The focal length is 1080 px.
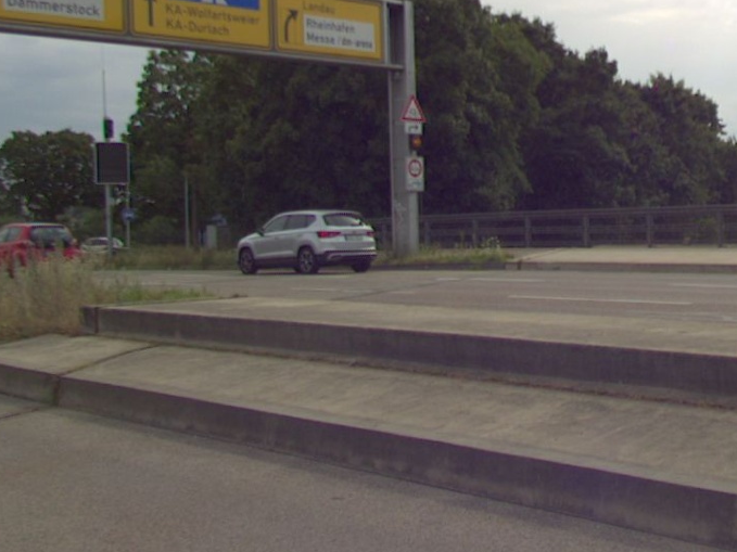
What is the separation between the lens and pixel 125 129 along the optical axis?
6262cm

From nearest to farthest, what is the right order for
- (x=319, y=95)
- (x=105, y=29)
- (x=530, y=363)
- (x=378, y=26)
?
(x=530, y=363)
(x=105, y=29)
(x=378, y=26)
(x=319, y=95)

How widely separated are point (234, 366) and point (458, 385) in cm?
282

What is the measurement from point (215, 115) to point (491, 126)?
13.2 metres

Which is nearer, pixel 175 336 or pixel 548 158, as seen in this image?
pixel 175 336

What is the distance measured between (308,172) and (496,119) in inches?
313

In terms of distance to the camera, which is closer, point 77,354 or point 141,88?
point 77,354

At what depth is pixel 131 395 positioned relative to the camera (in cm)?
987

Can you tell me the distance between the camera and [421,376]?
867 cm

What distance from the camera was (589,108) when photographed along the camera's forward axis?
2139 inches

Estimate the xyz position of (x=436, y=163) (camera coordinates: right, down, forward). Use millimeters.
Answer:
(2683, -4254, 42105)

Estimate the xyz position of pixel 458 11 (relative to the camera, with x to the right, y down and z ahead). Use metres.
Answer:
(3.37, -9.63, 40.22)

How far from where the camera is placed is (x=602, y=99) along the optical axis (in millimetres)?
54532

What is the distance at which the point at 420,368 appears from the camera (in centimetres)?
872

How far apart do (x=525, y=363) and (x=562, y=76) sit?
50.8m

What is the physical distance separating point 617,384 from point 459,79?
3333cm

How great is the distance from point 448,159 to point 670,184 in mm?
34162

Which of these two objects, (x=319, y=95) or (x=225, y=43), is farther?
(x=319, y=95)

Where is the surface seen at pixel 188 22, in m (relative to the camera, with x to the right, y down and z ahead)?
(-3.97, -5.61, 25.53)

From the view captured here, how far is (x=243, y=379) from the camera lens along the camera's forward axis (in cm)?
972

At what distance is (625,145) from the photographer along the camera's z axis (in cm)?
6135

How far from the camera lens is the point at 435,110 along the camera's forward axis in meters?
41.3

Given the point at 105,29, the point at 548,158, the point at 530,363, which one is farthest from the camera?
the point at 548,158
